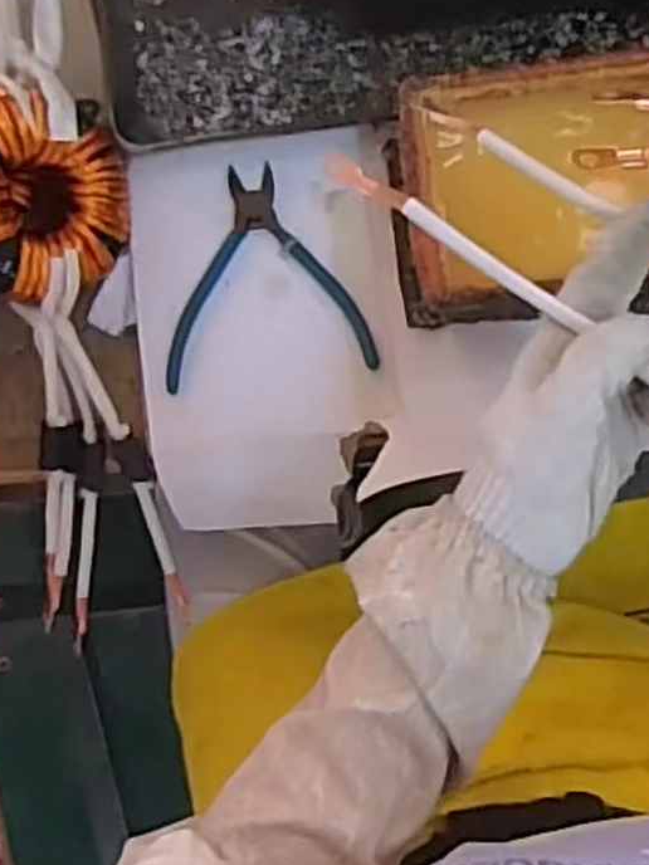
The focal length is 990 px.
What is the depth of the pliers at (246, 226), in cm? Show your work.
Edge pixels: (230, 167), (378, 371)
Actual size parallel to the image plane ≈ 15.4 cm
Size in the image = √((378 - 230)² + (371 - 167)²) = 252 px
Depth = focal length × actual size / size in the image = 990 × 15.4 / 252 = 60.5 cm
